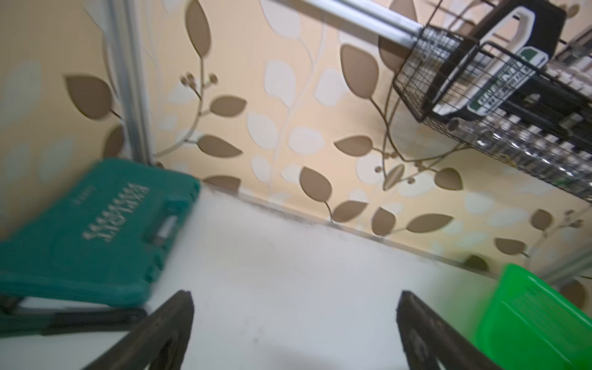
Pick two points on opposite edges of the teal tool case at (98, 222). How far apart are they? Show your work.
Actual size ≈ 23.9 cm
Opposite edges: (90, 302), (106, 159)
Size in the image = √((106 - 90)² + (302 - 159)²) = 144 px
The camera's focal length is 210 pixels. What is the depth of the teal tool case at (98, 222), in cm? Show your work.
Depth = focal length · actual size / size in the image = 210 · 23.9 / 144 = 34.9 cm
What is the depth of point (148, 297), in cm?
30.2
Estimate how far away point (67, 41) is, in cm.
32.1
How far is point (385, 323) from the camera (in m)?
0.404
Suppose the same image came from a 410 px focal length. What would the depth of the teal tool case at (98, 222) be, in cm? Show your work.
Depth = focal length · actual size / size in the image = 410 · 23.9 / 144 = 68.0 cm
